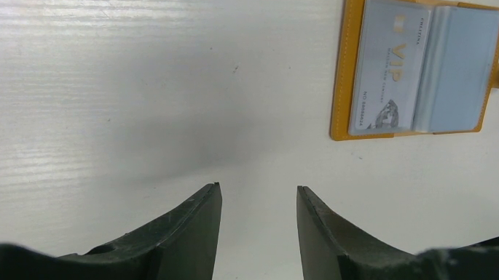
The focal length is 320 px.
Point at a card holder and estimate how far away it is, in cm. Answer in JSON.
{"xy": [420, 72], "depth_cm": 23.9}
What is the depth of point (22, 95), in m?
0.160
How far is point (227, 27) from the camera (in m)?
0.186
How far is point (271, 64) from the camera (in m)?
0.202
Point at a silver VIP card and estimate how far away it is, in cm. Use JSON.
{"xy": [397, 19], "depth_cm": 21.8}
